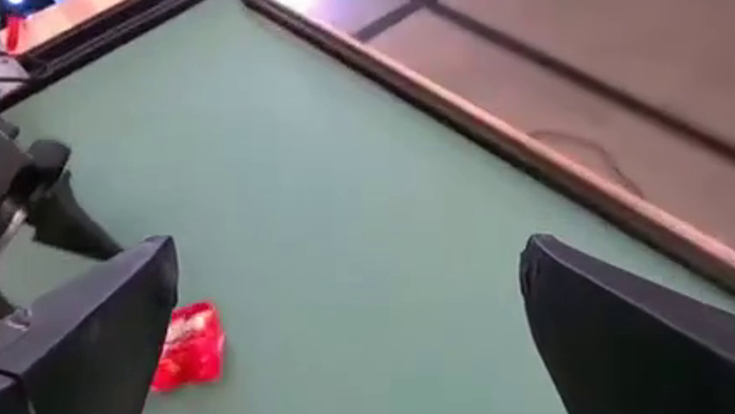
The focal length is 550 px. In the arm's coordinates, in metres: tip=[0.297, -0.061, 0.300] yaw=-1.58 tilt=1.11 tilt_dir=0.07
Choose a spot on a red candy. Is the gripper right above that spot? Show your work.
Red candy: at (189, 345)
Going straight down, the gripper lands: below the picture
Error right in the picture ≈ -0.143 m
Error up in the picture ≈ 0.125 m
Picture right, in the arm's axes = (cos(yaw), sin(yaw)) = (cos(-1.58), sin(-1.58)) = (-0.009, -1.000)
Picture up, in the arm's axes = (-sin(yaw), cos(yaw)) = (1.000, -0.009)
Move = error right × picture right + error up × picture up = -0.143 × (-0.009, -1.000) + 0.125 × (1.000, -0.009) = (0.126, 0.142) m
New position = tip + move = (0.297, -0.061) + (0.126, 0.142) = (0.423, 0.081) m
Distance to move = √(0.126² + 0.142²) = 0.190 m
Lined up (within 0.02 m)? 0.190 ≥ 0.02, so no
